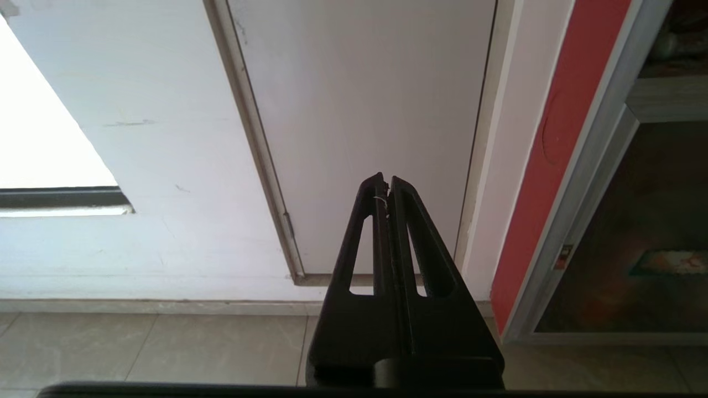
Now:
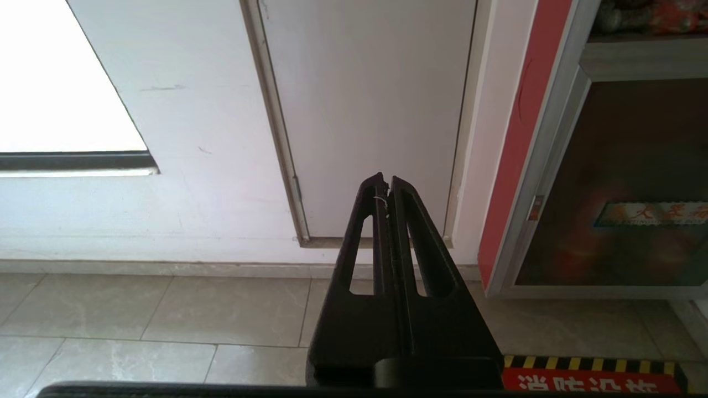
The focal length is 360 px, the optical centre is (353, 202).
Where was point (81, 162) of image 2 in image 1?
[47, 200]
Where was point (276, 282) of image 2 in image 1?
[270, 320]
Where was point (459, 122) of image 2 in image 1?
[471, 155]
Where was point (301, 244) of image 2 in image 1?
[295, 282]
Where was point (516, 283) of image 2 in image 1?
[536, 330]
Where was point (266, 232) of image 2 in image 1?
[256, 270]
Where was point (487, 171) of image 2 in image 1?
[502, 207]
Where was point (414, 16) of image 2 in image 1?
[419, 39]
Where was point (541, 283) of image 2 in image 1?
[564, 330]
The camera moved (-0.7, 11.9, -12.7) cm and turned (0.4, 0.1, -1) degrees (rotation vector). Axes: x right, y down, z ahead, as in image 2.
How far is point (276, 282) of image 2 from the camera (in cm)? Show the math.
In image 1: (270, 320)
Lens distortion: small
Corrected for the turn = (270, 320) rotated by (-0.4, -0.1, 1) degrees = (267, 321)
Shift in y = 321 - 282 = 39 px
Pixels from centre = 321 - 202 = 119 px
Depth = (focal length × move down - pixels from centre × move ahead) / shift = (360 × 11.9 - 119 × (-12.7)) / 39 = (4284 - (-1511.3)) / 39 = 5795.3 / 39 = 148.6 cm
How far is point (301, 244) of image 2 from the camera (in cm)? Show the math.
In image 1: (295, 282)
Lens distortion: small
Corrected for the turn = (295, 282) rotated by (-0.4, -0.1, 1) degrees = (293, 284)
Shift in y = 284 - 244 = 40 px
Pixels from centre = 284 - 202 = 82 px
Depth = (focal length × move down - pixels from centre × move ahead) / shift = (360 × 11.9 - 82 × (-12.7)) / 40 = (4284 - (-1041.4)) / 40 = 5325.4 / 40 = 133.1 cm
